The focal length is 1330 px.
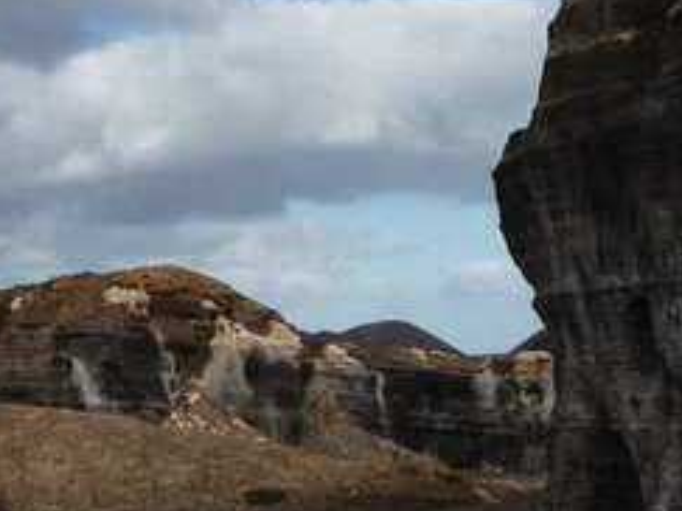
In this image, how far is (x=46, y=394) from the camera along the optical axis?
29076 mm

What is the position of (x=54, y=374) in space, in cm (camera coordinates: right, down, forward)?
(-600, 252, 2916)

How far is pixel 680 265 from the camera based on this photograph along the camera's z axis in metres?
11.5

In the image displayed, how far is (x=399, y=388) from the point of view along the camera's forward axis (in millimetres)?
35367

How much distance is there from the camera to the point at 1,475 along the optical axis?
23.8 m

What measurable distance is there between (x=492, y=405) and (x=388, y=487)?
9478 mm

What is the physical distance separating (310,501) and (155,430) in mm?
4215

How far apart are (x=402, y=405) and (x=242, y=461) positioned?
389 inches

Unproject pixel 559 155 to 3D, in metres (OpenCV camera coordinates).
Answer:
(2.15, -0.98, 12.96)

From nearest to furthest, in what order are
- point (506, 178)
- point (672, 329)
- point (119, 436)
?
point (672, 329) → point (506, 178) → point (119, 436)

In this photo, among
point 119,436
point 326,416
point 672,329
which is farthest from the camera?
point 326,416

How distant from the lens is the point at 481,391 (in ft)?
116

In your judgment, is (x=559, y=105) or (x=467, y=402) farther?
(x=467, y=402)

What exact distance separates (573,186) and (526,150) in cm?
80

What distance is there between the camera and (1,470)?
24018 millimetres

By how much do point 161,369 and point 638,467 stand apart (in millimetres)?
18165

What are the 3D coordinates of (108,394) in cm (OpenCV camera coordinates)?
(-488, 294, 2907)

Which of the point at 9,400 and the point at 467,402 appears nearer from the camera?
the point at 9,400

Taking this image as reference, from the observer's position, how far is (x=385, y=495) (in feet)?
83.0

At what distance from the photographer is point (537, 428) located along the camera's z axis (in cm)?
3521

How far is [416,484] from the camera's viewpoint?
27051mm

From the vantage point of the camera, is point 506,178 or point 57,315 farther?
point 57,315

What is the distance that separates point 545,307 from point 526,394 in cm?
2121
